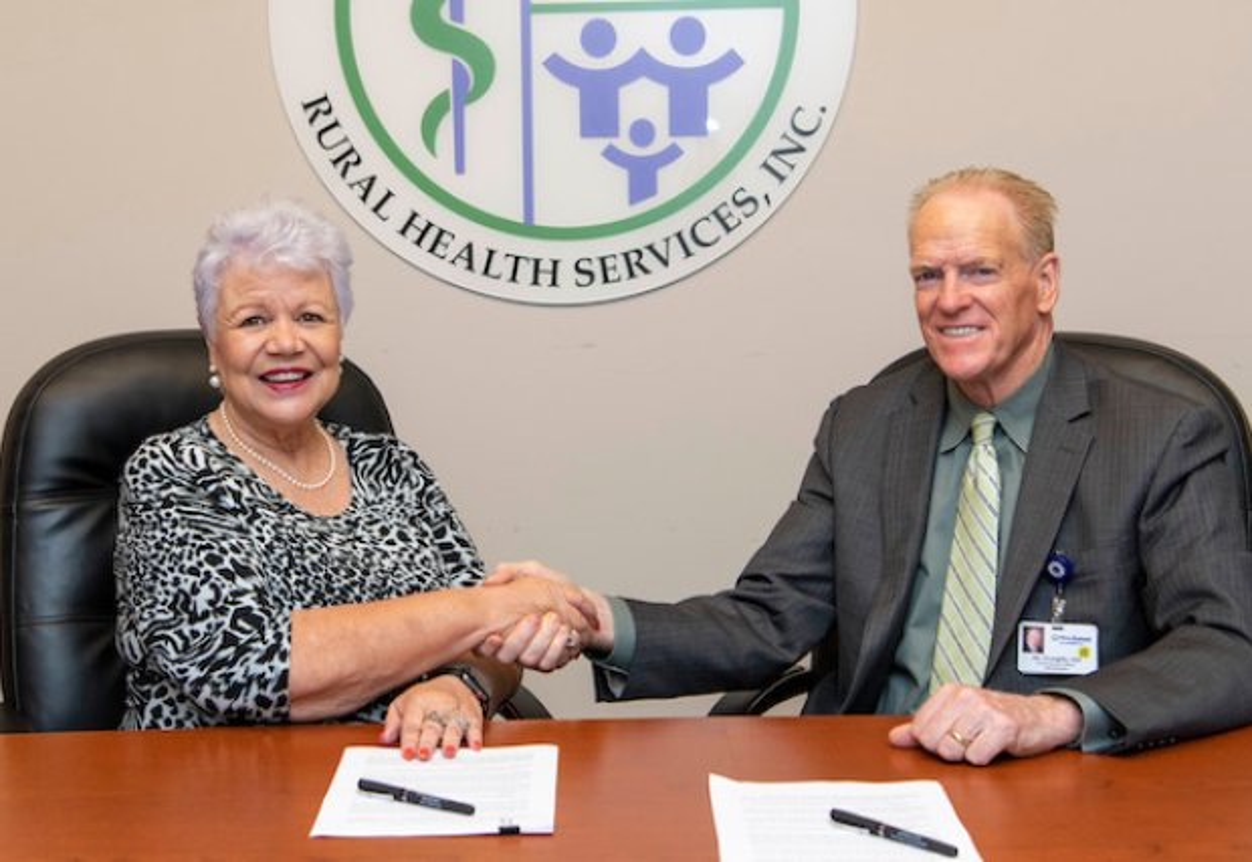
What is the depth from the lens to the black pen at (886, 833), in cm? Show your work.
Edges: (828, 812), (958, 855)
Real size parallel to the image plane: about 15.0 cm
Size in the image = sqrt((958 - 828)^2 + (855 - 812)^2) = 137 px
Focal length: about 1460 px
Distance from the camera = focal length * real size / size in the image = 1460 * 15.0 / 137 = 159.9 cm
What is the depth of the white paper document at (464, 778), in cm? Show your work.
Edges: (325, 791), (556, 790)
Real size parallel to the image plane: about 28.0 cm
Size in the image = sqrt((556 - 325)^2 + (791 - 790)^2) = 231 px
Distance from the camera = focal length * real size / size in the image = 1460 * 28.0 / 231 = 177.0 cm
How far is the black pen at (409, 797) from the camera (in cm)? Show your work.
Edges: (357, 783), (475, 813)
Real size parallel to the image plane: about 14.4 cm
Size in the image = sqrt((475 - 357)^2 + (813 - 783)^2) = 122 px
Distance from the camera = focal length * real size / size in the image = 1460 * 14.4 / 122 = 172.3 cm
